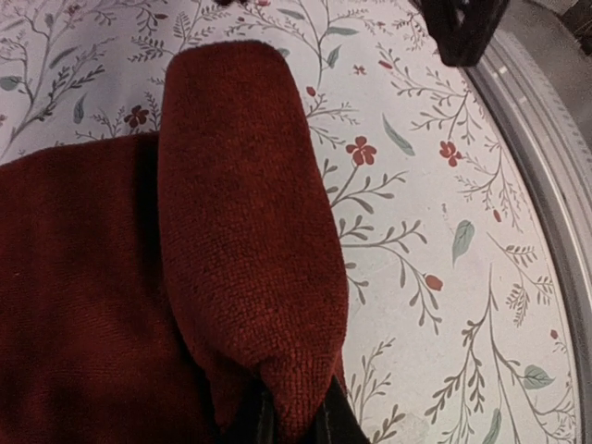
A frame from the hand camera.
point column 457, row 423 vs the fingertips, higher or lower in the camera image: lower
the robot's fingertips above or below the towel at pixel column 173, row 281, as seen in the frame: below
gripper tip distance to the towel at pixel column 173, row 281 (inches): 2
